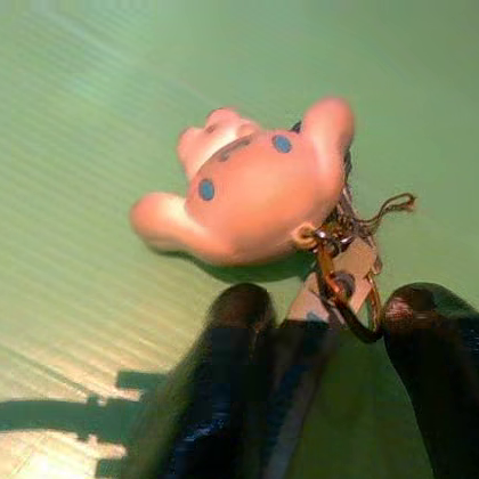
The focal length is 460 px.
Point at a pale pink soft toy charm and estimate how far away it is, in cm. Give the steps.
Location: (266, 187)
Endpoints: (146, 195), (345, 175)
Size in pixels = √((345 − 146)² + (195 − 175)²) = 200 px
Real size ≈ 4.9 cm
Depth = focal length × real size ÷ size in pixels = 460 × 4.9 ÷ 200 = 11.3 cm
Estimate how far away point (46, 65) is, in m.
0.130
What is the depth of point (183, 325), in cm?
11.0
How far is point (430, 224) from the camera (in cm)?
12.2
